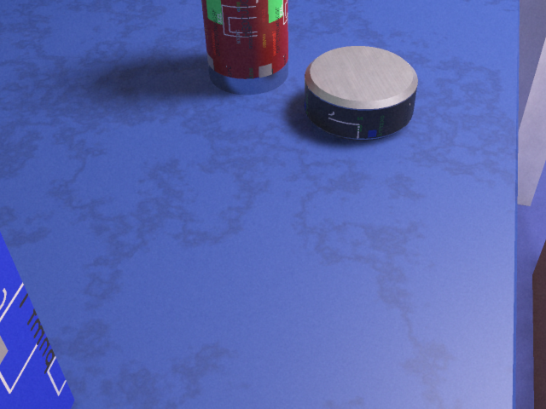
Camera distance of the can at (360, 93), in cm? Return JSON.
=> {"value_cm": 47}
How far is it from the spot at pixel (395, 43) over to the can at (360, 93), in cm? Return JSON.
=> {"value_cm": 14}
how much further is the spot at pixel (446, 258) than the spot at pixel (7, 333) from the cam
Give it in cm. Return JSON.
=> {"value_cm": 13}
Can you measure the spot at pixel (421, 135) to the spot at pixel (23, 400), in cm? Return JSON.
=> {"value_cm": 33}
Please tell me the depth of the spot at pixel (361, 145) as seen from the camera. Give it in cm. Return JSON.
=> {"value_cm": 48}
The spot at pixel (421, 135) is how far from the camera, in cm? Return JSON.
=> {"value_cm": 49}
